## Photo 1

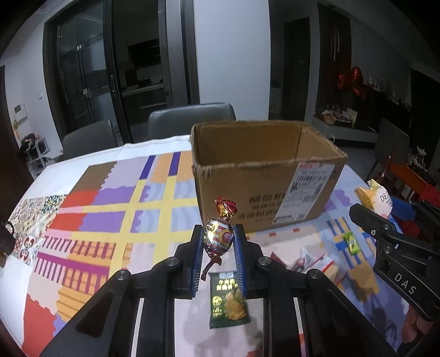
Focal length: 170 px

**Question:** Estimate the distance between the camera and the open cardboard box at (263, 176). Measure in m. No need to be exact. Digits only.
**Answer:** 0.21

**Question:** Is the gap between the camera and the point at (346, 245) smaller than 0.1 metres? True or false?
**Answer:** False

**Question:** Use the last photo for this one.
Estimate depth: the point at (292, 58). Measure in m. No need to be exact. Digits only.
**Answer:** 2.27

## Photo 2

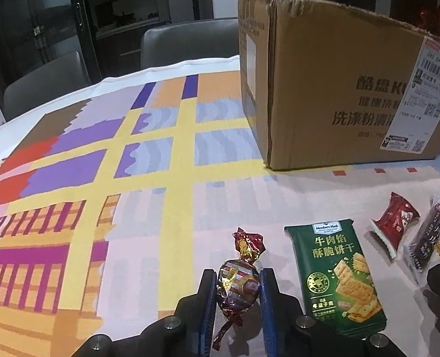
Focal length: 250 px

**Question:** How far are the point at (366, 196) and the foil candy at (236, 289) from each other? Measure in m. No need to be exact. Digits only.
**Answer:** 0.16

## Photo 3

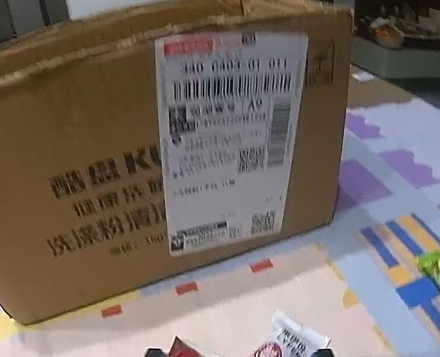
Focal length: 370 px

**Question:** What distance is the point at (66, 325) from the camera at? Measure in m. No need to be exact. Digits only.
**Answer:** 0.21

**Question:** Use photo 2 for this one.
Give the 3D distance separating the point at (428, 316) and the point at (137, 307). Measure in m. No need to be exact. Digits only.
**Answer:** 0.20

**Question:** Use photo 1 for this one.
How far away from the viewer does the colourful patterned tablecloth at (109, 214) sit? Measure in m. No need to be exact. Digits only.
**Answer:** 0.34

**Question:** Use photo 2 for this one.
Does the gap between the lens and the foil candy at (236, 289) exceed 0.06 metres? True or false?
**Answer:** True

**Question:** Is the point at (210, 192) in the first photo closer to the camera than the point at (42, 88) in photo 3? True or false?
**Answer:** False

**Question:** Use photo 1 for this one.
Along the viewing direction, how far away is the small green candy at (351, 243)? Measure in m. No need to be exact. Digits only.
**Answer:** 0.24

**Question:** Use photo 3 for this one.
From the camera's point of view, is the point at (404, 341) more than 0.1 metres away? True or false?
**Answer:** True

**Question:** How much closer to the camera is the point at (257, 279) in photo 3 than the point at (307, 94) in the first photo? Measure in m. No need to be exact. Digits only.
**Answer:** 1.95

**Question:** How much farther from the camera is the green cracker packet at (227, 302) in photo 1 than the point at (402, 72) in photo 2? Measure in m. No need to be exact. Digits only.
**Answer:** 0.04

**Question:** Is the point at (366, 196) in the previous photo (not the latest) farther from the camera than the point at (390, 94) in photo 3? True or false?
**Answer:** False

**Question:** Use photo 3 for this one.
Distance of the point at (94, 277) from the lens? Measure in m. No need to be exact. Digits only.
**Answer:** 0.21

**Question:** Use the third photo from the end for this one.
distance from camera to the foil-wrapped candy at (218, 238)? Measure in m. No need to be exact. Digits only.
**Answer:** 0.11

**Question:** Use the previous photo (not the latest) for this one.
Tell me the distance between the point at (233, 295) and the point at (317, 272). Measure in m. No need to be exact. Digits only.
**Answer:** 0.06

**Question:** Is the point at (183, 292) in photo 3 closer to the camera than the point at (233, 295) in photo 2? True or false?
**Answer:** False

